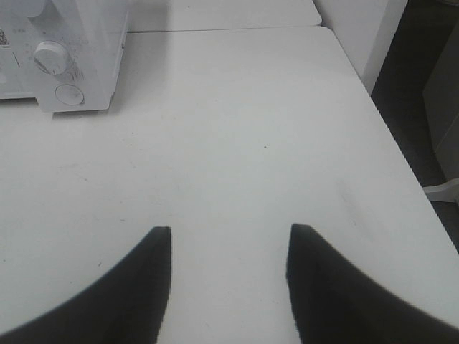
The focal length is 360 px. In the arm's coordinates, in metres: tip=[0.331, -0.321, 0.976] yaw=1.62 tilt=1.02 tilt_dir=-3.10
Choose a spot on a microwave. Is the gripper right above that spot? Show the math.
Microwave: pixel (65, 50)
Where the gripper would land: below the image
Offset right in the image: about -0.189 m
Offset up in the image: about 0.324 m
Image right, in the arm's axes = (cos(yaw), sin(yaw)) = (cos(1.62), sin(1.62)) = (-0.049, 0.999)
Image up, in the arm's axes = (-sin(yaw), cos(yaw)) = (-0.999, -0.049)
Move = offset right * image right + offset up * image up = -0.189 * (-0.049, 0.999) + 0.324 * (-0.999, -0.049) = (-0.314, -0.205) m
Goal = tip + move = (0.331, -0.321) + (-0.314, -0.205) = (0.017, -0.526) m
Distance to move = sqrt((-0.314)^2 + (-0.205)^2) = 0.375 m
Lined up (within 0.02 m)? 0.375 >= 0.02, so no
